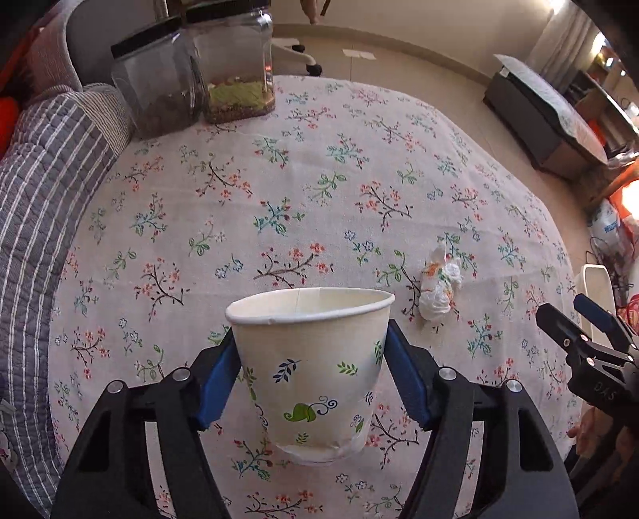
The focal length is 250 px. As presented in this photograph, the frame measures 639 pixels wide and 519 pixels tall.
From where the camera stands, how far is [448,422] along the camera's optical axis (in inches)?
2.01

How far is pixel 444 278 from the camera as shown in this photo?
17.5 centimetres

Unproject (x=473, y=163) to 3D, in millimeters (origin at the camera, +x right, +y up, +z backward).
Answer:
(221, 140, -269)

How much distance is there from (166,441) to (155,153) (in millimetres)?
305

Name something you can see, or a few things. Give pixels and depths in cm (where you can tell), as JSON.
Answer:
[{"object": "striped sofa cover", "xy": [40, 179]}, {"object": "crumpled white tissue", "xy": [437, 288], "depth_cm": 17.5}, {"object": "white paper cup", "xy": [307, 379], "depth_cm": 8.3}, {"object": "flowered tablecloth", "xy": [319, 179], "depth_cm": 22.5}]

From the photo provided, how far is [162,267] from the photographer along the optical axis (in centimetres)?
18.0

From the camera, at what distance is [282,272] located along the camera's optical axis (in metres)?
0.19

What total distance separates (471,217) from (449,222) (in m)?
0.03

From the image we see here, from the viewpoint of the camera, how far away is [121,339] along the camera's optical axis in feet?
0.50

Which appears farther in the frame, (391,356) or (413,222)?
(413,222)

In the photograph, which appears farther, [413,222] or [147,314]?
[413,222]

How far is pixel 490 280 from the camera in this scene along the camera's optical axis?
0.636 ft

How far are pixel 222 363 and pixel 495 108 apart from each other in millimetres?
1585

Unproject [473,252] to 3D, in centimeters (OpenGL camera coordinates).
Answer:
(15.6, 1.2, -20.5)

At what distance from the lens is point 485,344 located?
172mm

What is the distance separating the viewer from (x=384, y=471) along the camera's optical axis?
130 mm

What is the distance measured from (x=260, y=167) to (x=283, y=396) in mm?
209
